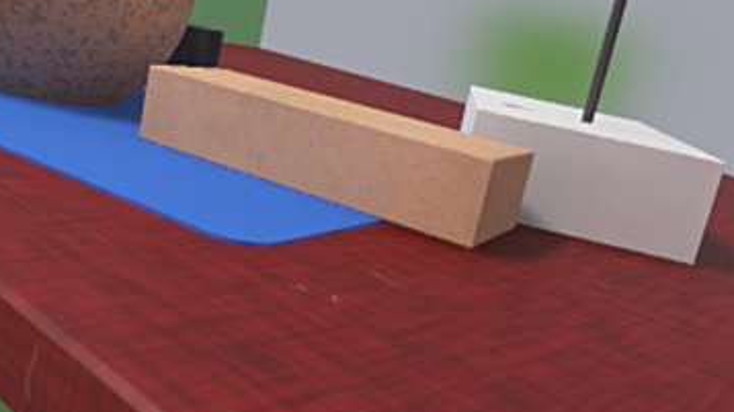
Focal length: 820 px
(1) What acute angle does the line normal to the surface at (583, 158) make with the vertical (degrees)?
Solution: 90 deg
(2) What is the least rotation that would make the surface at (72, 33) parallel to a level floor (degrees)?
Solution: 70 deg
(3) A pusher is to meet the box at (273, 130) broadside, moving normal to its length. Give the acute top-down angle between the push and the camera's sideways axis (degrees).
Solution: 67 deg
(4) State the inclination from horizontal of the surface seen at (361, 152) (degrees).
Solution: 90 deg
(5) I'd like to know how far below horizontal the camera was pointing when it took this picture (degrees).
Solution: 13 deg
